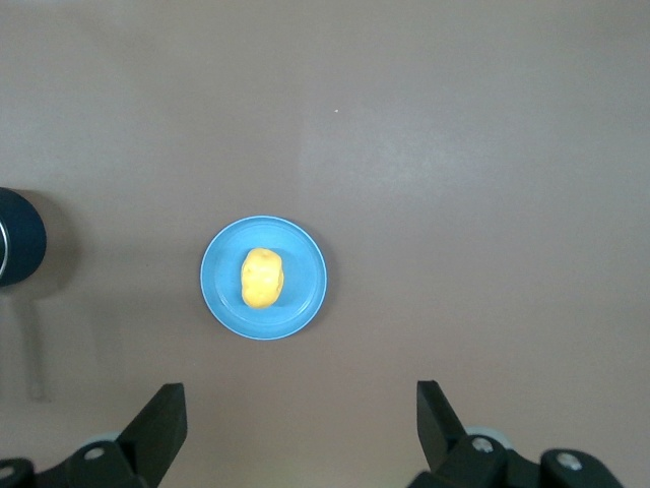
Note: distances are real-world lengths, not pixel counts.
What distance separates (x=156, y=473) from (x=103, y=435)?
27.52 inches

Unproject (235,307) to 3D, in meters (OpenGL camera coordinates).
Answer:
(-0.149, -0.100, -0.636)

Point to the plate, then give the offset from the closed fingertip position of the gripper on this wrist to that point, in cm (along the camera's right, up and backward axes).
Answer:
[306,295], offset (-2.3, -2.0, -47.1)

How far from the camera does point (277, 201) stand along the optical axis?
0.625 meters

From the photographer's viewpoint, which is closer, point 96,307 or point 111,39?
point 111,39

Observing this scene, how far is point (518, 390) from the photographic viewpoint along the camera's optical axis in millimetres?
664

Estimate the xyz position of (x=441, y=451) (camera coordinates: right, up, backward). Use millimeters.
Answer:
(34, -62, -117)

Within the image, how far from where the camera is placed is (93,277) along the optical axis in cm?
64.2

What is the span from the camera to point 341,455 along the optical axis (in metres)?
0.681

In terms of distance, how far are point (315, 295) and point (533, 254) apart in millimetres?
360

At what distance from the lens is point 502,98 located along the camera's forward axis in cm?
60.4

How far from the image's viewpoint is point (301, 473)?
686mm

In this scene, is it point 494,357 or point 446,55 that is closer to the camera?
point 446,55

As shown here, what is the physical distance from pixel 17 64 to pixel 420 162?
0.640 meters

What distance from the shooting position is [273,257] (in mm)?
595

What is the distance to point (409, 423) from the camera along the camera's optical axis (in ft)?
2.207

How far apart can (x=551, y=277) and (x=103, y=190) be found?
2.427 feet
